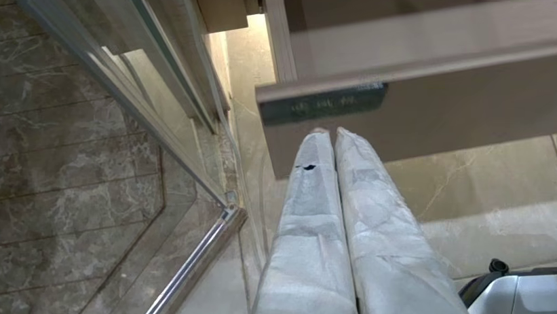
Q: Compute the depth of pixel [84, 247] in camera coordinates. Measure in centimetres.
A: Around 57.6 centimetres
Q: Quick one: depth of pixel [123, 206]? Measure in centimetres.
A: Around 59.4 centimetres
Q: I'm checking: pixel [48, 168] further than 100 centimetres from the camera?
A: No
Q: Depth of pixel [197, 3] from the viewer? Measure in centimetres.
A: Around 45.0 centimetres
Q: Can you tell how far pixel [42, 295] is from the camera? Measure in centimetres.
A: Around 55.8 centimetres
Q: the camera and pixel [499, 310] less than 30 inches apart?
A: Yes
